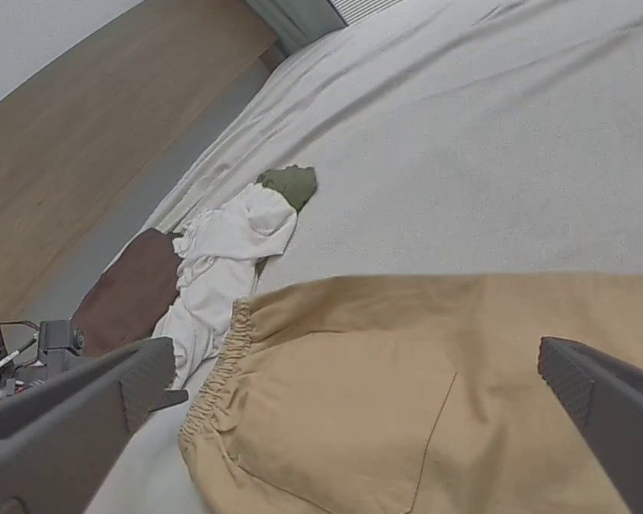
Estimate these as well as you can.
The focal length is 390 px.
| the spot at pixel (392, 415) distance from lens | 23.1 cm |
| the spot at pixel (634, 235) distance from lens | 21.5 cm |
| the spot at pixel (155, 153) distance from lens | 104.7 cm |
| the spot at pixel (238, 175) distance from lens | 77.9 cm |
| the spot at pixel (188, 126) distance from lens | 111.0 cm |
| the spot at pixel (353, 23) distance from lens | 121.5 cm |
